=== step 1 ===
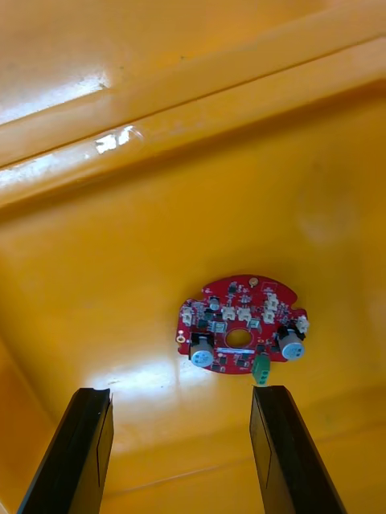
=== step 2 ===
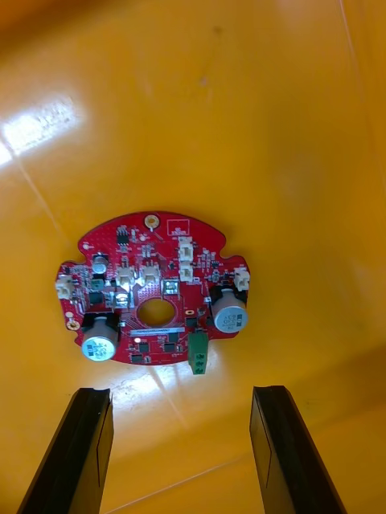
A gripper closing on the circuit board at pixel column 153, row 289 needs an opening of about 90 mm.
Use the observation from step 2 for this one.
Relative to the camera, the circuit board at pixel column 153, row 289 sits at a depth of 151 mm.
